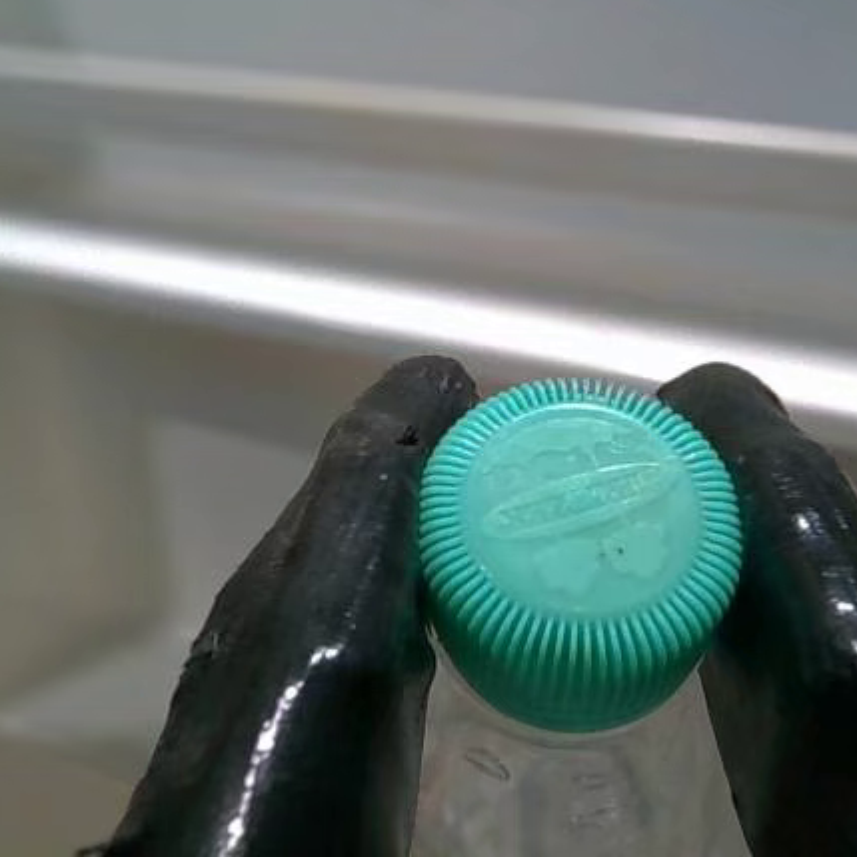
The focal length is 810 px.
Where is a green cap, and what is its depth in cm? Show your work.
Pixel: (582, 512)
Endpoints: (580, 380), (580, 730)
Size in the image = 730 - 380 = 350 px
Physical size: about 3.2 cm
Distance = focal length * physical size / size in the image = 810 * 3.2 / 350 = 7.4 cm
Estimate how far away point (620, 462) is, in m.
0.074
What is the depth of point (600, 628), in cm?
6.7
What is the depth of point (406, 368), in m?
0.092
